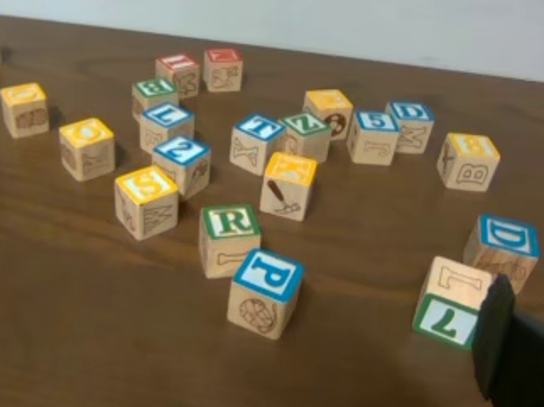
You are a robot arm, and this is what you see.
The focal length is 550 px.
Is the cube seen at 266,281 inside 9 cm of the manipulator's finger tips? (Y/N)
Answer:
N
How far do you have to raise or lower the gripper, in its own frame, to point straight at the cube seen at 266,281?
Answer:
down: 9.7 cm
